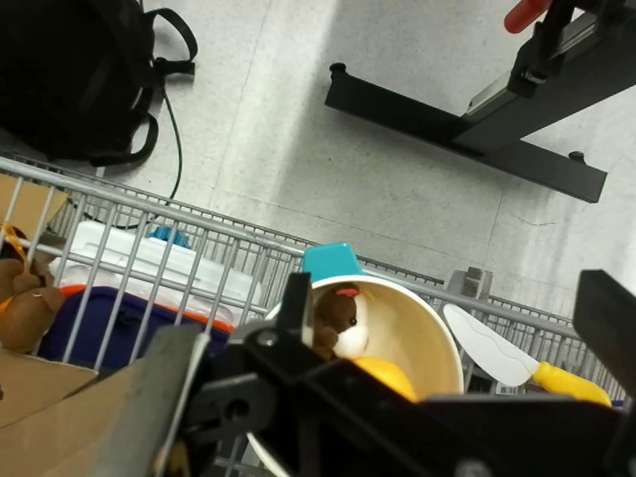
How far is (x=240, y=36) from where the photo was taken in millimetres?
1043

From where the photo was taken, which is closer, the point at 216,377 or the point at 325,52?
the point at 216,377

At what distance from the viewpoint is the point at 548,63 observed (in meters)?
0.339

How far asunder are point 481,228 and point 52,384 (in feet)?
3.047

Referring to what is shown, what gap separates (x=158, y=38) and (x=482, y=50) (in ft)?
2.261

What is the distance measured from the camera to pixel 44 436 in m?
0.213

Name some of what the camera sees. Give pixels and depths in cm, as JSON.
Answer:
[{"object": "white muzzle", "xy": [352, 342], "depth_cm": 28.5}]

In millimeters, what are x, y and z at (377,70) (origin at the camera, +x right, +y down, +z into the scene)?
(129, -364, 1045)

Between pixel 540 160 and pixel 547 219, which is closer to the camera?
pixel 540 160

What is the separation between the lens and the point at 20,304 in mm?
300

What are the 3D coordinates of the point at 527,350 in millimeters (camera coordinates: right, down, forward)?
(150, 80, 336)

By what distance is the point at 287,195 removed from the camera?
1046 millimetres

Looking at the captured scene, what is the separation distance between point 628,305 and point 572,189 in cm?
96.2

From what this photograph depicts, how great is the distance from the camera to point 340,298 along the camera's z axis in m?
0.286

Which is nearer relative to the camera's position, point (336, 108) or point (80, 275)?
point (80, 275)

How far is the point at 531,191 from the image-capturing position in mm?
1055

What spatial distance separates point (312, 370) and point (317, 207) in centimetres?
95.1

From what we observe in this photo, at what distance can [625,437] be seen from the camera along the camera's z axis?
0.239 ft
